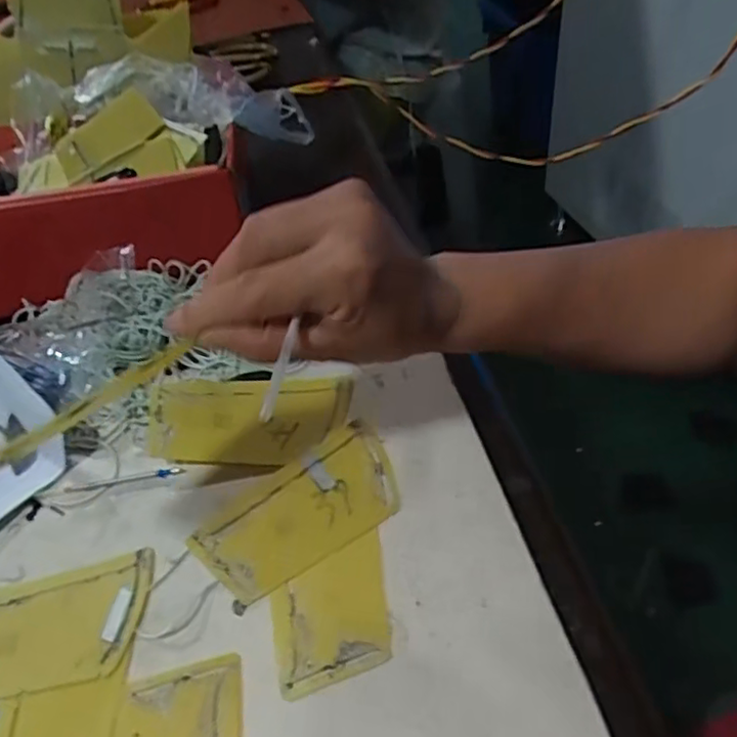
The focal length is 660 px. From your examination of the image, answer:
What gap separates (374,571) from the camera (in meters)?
0.346

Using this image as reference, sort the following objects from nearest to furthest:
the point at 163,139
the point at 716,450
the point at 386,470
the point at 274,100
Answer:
the point at 386,470 < the point at 163,139 < the point at 274,100 < the point at 716,450

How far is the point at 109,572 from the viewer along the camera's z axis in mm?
359

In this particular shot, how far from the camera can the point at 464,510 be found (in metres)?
0.366

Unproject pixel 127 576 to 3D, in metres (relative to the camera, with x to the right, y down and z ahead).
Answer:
(-0.131, 0.113, 0.356)

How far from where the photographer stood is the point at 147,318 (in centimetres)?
46.9

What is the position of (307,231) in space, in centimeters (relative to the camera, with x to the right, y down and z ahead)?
(-2.6, -5.9, 28.6)

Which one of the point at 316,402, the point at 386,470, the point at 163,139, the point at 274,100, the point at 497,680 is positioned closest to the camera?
the point at 497,680

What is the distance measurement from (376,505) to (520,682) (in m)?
0.116

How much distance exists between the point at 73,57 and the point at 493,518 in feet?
1.733

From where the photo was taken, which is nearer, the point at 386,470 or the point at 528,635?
the point at 528,635

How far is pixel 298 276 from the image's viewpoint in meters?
0.276

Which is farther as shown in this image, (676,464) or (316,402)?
(676,464)

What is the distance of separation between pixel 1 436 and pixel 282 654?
0.770 ft

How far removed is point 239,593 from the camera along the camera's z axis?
1.131ft

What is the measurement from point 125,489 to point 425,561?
0.606 feet

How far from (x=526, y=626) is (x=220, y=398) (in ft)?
0.743

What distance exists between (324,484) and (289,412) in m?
0.059

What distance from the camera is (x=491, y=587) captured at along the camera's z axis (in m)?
0.334

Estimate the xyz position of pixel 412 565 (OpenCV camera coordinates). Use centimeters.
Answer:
(2.3, 10.4, 34.6)

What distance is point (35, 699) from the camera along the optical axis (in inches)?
12.49

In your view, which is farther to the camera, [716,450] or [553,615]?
[716,450]

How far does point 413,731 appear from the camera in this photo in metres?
0.298
